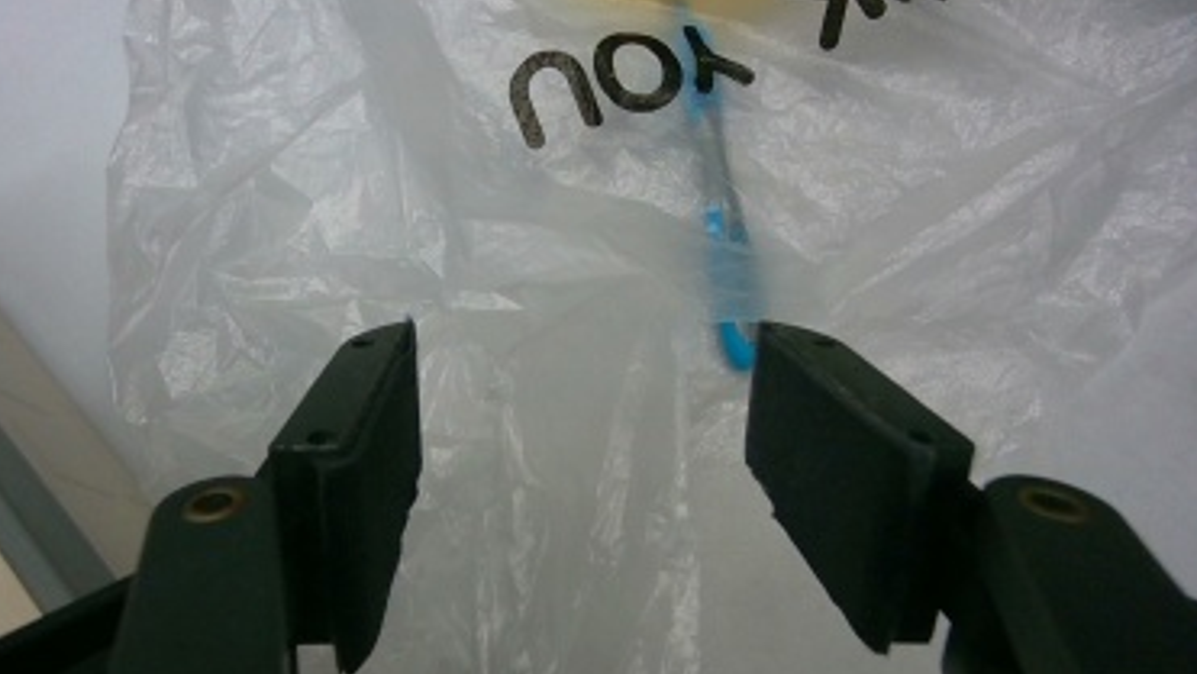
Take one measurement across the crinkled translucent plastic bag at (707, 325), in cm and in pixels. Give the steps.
True span ≈ 30.6 cm
Opposite edges: (114, 325), (1195, 325)
Span in pixels = 1195 - 114 = 1081 px
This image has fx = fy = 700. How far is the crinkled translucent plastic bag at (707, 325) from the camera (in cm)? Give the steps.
Depth = focal length × true span / span in pixels = 700 × 30.6 / 1081 = 19.8 cm
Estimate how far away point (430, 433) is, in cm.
18.9
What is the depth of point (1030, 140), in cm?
21.4
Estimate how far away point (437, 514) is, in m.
0.180
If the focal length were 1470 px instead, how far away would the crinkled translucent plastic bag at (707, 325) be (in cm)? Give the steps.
Depth = focal length × true span / span in pixels = 1470 × 30.6 / 1081 = 41.6 cm
